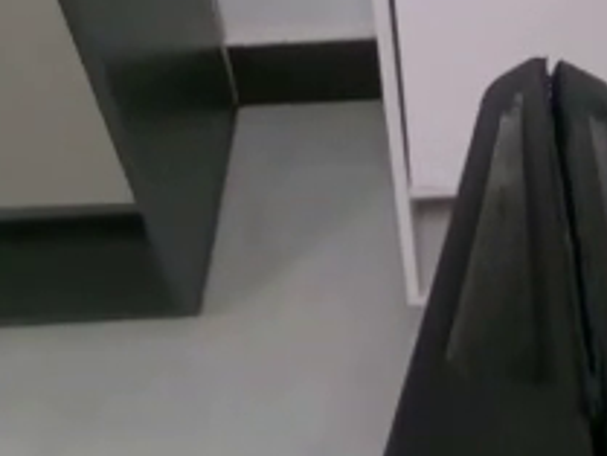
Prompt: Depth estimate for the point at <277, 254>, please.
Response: 90.8 cm.

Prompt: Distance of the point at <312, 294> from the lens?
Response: 87.7 cm.

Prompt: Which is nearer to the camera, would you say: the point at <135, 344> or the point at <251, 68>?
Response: The point at <135, 344>.

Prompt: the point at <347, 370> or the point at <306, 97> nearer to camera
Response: The point at <347, 370>.

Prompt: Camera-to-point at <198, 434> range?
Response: 81.5 cm.

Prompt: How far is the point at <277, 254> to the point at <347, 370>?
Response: 14.1 cm.

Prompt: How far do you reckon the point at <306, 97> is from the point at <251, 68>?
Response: 6.8 cm.

